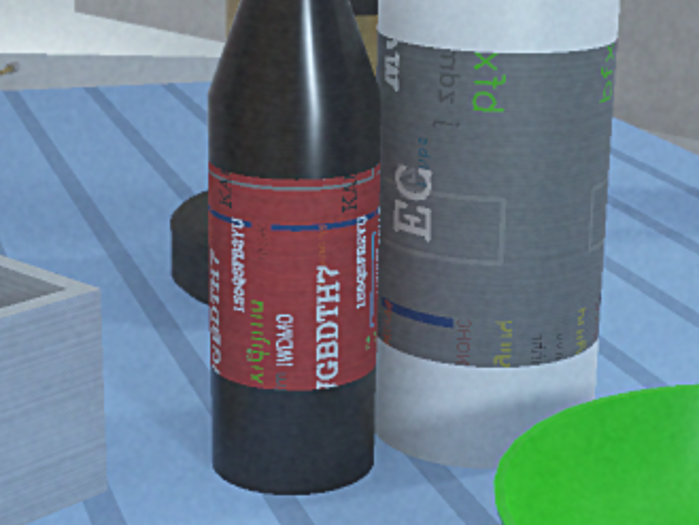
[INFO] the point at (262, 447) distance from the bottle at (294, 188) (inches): 3.7
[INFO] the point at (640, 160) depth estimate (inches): 41.2
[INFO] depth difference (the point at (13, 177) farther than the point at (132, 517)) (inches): 16.9
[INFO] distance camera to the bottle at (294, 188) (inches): 20.9
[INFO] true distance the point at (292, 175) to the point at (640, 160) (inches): 22.0
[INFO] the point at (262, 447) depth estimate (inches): 22.1
